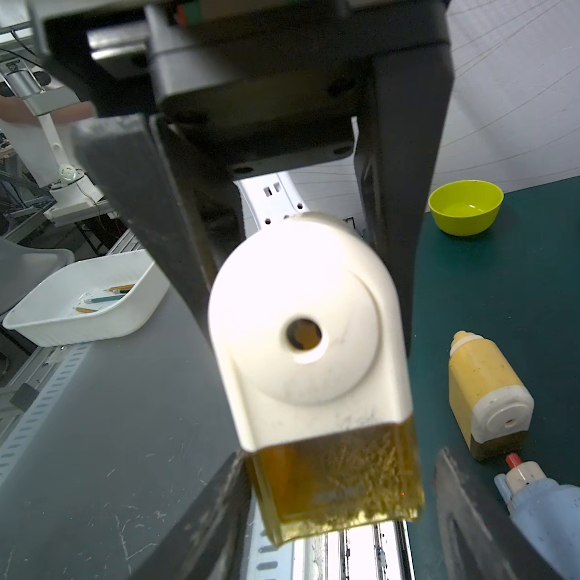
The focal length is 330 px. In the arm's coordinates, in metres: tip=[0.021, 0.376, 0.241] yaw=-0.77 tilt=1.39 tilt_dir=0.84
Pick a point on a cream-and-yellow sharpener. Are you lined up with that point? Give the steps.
Cream-and-yellow sharpener: at (302, 311)
Going straight down, the gripper lands at: (340, 468)
Gap right in the image ≈ 0.002 m
Gap up in the image ≈ 0.008 m
Image right, in the arm's axes = (cos(yaw), sin(yaw)) = (cos(-0.77), sin(-0.77)) = (0.718, -0.696)
Image up, in the arm's axes = (-sin(yaw), cos(yaw)) = (0.696, 0.718)
Move = gap right * image right + gap up * image up = 0.002 * (0.718, -0.696) + 0.008 * (0.696, 0.718) = (0.007, 0.004) m
New position = tip + move = (0.021, 0.376) + (0.007, 0.004) = (0.028, 0.380) m
Distance to move = sqrt(0.007^2 + 0.004^2) = 0.008 m
Lined up (within 0.02 m)? 0.008 < 0.02, so yes
